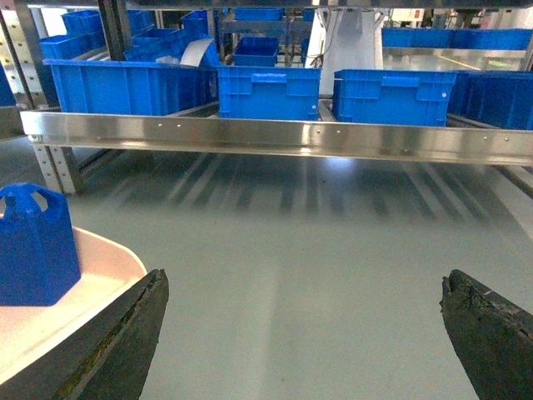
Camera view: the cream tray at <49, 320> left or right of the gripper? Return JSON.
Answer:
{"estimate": "left"}
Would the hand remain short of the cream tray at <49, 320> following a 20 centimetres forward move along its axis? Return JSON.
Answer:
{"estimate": false}
